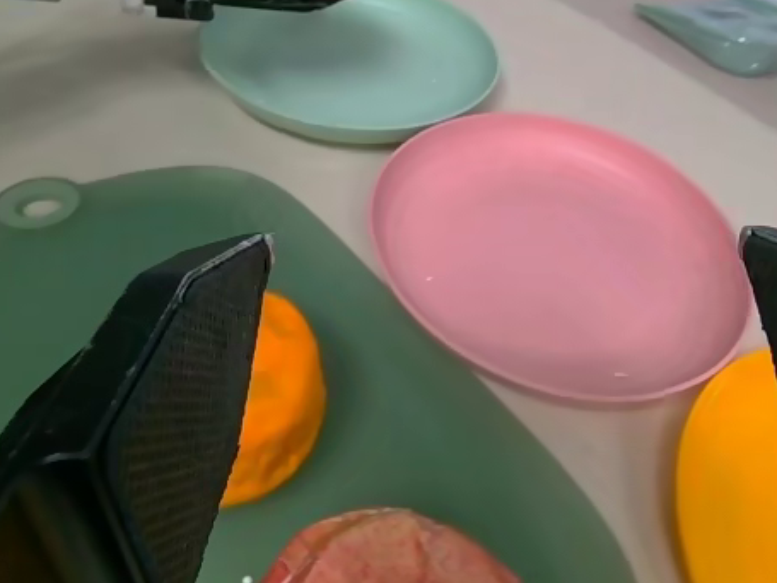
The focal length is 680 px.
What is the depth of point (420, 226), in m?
0.355
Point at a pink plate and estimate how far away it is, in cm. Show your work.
Position in the image: (542, 241)
Opposite edges: (373, 203), (747, 311)
Apparent span = √((747 − 373)² + (311 − 203)²) = 389 px
Actual span ≈ 19.4 cm
Depth = focal length × actual span ÷ apparent span = 680 × 19.4 ÷ 389 = 33.9 cm
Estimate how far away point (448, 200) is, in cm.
37.3
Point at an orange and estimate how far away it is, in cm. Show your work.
Position in the image: (284, 411)
Opposite edges: (266, 493), (302, 317)
Apparent span = √((302 − 266)² + (493 − 317)²) = 180 px
Actual span ≈ 5.8 cm
Depth = focal length × actual span ÷ apparent span = 680 × 5.8 ÷ 180 = 21.9 cm
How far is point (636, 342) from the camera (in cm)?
31.2
